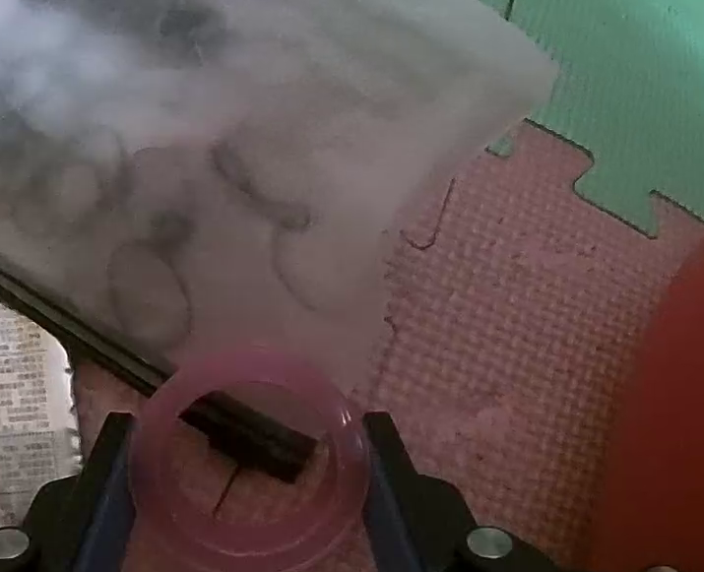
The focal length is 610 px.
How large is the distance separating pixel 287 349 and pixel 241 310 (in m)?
0.012

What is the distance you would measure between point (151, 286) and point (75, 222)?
0.072ft

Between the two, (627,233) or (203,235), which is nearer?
(203,235)

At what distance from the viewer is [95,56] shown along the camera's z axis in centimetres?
11.5

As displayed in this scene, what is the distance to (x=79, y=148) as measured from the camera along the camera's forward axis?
118mm

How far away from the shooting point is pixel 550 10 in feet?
0.739

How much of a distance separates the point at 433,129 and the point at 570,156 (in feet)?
0.331

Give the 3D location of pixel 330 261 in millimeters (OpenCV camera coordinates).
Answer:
(-4, -5, 119)

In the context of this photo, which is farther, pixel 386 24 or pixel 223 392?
pixel 223 392

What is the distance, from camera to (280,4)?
0.107 metres

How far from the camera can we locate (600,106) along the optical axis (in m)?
0.205

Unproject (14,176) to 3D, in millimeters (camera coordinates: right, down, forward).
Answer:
(-73, -24, 116)

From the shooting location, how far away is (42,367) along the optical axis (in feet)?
0.400

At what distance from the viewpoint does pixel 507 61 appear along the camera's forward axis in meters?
0.105

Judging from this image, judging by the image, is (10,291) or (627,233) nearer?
(10,291)

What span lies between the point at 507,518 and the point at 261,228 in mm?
89

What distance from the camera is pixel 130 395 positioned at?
0.129 m

